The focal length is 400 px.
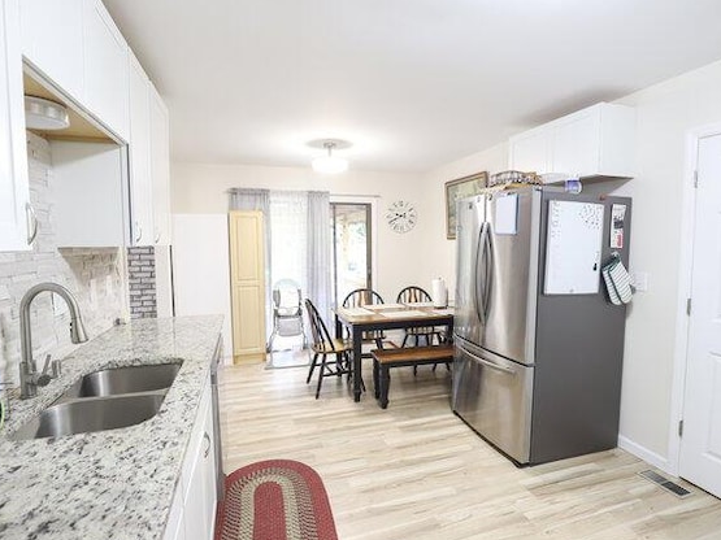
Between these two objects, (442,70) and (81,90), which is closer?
(81,90)

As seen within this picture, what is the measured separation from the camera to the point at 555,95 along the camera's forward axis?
8.69ft

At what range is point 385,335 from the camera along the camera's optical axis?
16.0 ft

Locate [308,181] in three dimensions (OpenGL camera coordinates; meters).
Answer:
(-0.68, 1.19, -5.32)

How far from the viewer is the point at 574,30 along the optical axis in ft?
6.01

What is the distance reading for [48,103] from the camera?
133cm

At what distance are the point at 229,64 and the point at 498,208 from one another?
1.84 m

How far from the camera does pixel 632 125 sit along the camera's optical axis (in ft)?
8.47

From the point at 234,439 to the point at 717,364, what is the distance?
10.2ft

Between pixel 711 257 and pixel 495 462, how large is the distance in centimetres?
178

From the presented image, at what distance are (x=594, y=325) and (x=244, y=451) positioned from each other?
252 centimetres

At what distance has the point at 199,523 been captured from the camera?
51.6 inches

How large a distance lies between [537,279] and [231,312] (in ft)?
11.4

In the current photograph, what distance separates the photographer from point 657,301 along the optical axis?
2.47 metres

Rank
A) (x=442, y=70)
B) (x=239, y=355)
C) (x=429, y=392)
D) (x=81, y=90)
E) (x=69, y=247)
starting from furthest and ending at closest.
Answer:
(x=239, y=355)
(x=429, y=392)
(x=442, y=70)
(x=69, y=247)
(x=81, y=90)

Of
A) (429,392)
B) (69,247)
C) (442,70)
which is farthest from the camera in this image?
(429,392)

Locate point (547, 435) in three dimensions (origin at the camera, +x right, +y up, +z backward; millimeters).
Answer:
(1220, -1077, -2526)

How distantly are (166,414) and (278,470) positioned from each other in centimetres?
151

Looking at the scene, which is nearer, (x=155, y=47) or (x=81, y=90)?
(x=81, y=90)

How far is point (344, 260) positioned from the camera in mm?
5801

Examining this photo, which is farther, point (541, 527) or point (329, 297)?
point (329, 297)

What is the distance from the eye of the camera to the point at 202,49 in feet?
6.79

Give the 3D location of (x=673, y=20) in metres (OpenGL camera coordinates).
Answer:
(1.42, 1.13, -1.74)
